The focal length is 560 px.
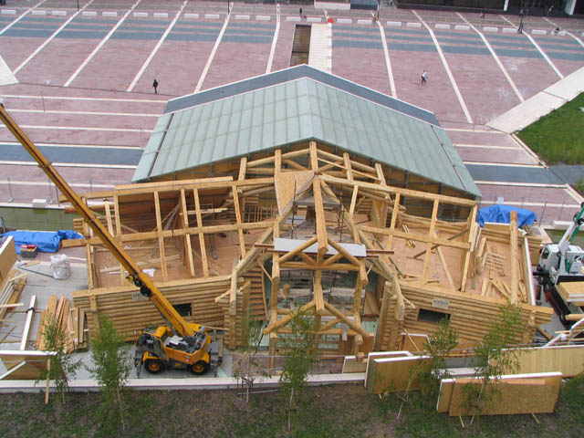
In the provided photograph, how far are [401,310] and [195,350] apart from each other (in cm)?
732

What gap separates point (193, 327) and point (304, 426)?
5.30 meters

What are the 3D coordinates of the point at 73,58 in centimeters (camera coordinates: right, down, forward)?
(-2043, -1497, 5266)

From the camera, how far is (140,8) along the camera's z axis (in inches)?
2625

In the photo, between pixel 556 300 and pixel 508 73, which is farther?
pixel 508 73

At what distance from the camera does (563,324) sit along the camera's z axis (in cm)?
2392

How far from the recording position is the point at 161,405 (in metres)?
18.7

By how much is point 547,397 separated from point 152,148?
20111 millimetres

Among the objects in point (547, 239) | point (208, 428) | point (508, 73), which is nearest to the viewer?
point (208, 428)

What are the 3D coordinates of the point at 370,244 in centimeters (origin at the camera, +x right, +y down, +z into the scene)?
(296, 95, 2139)

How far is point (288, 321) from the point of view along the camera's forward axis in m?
18.8

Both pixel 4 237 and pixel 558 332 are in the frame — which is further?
pixel 4 237

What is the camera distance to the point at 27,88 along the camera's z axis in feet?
154

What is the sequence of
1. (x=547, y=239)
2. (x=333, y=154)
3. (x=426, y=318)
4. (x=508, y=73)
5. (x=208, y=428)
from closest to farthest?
(x=208, y=428)
(x=426, y=318)
(x=333, y=154)
(x=547, y=239)
(x=508, y=73)

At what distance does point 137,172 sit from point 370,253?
464 inches

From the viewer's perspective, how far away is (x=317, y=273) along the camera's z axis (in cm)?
1936

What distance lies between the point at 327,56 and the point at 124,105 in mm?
21622

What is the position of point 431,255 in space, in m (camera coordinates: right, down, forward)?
(6.09, 1.58, 24.64)

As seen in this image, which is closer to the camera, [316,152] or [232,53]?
[316,152]

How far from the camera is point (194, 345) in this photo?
19.5 metres

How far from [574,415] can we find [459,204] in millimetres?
9186

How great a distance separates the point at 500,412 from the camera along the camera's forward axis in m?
19.0

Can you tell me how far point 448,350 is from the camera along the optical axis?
18.5 m
